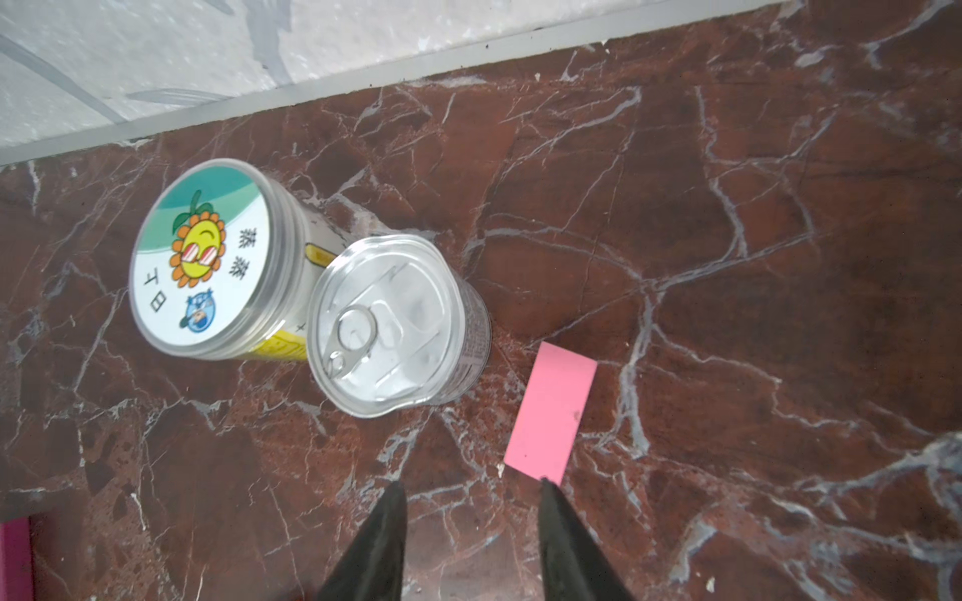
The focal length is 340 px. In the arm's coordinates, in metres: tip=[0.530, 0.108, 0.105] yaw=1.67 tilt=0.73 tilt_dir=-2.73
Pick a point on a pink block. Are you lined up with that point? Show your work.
Pink block: pixel (550, 411)
Going straight down, the gripper lands at: (513, 446)
Error right in the image ≈ 0.019 m
Error up in the image ≈ 0.016 m
Image right, in the arm's axes = (cos(yaw), sin(yaw)) = (cos(1.67), sin(1.67)) = (-0.099, 0.995)
Image up, in the arm's axes = (-sin(yaw), cos(yaw)) = (-0.995, -0.099)
Move = error right · image right + error up · image up = 0.019 · (-0.099, 0.995) + 0.016 · (-0.995, -0.099) = (-0.018, 0.017) m
Target = tip + move = (0.530, 0.108) + (-0.018, 0.017) = (0.512, 0.125) m
Length of the move = √((-0.018)² + 0.017²) = 0.025 m
Lined up (within 0.02 m)? 0.025 ≥ 0.02, so no
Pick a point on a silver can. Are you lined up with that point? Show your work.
Silver can: pixel (387, 322)
Going straight down, the gripper lands at: (513, 446)
Error right in the image ≈ -0.046 m
Error up in the image ≈ 0.052 m
Image right, in the arm's axes = (cos(yaw), sin(yaw)) = (cos(1.67), sin(1.67)) = (-0.099, 0.995)
Image up, in the arm's axes = (-sin(yaw), cos(yaw)) = (-0.995, -0.099)
Move = error right · image right + error up · image up = -0.046 · (-0.099, 0.995) + 0.052 · (-0.995, -0.099) = (-0.047, -0.051) m
Target = tip + move = (0.530, 0.108) + (-0.047, -0.051) = (0.483, 0.057) m
Length of the move = √((-0.047)² + (-0.051)²) = 0.069 m
Lined up (within 0.02 m)? 0.069 ≥ 0.02, so no
